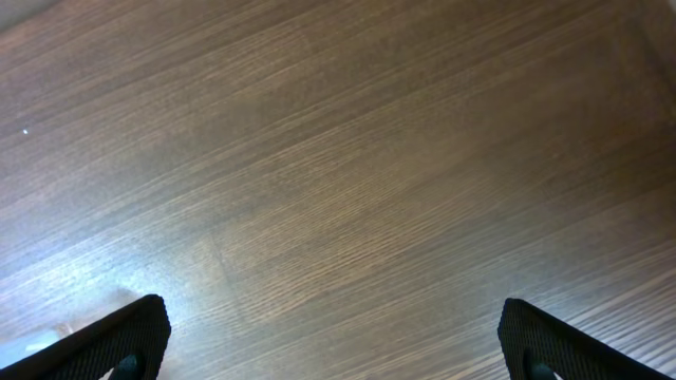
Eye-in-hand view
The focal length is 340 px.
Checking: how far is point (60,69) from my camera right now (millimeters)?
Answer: 348 millimeters
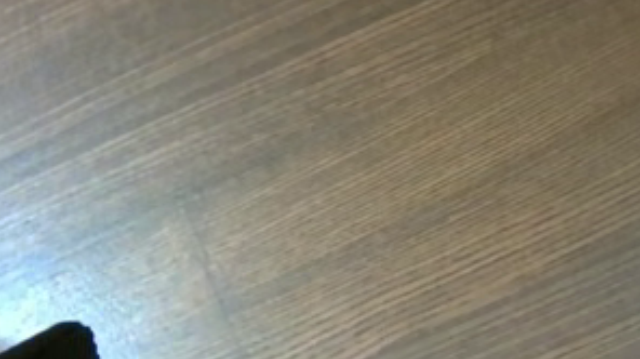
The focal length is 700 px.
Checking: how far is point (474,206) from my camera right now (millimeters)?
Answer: 320 millimeters
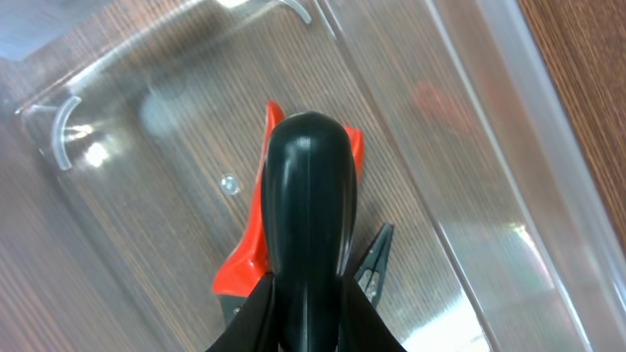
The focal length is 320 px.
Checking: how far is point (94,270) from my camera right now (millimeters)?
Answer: 173 millimeters
